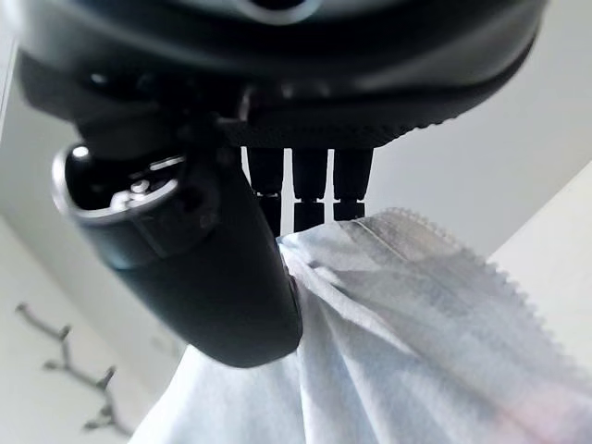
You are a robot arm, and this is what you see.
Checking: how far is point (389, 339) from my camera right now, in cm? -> 9
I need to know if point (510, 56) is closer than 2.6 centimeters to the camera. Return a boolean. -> False
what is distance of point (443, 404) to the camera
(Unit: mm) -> 83
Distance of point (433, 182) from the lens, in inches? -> 20
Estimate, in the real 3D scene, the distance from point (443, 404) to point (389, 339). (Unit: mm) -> 23
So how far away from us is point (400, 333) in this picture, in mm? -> 91
